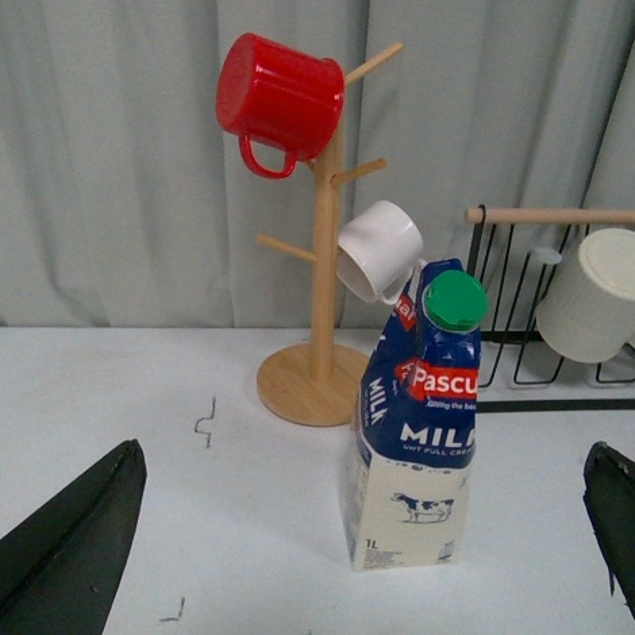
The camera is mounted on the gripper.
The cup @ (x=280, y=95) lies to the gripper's left.
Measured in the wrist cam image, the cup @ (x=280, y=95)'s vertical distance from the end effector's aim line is 3 centimeters up.
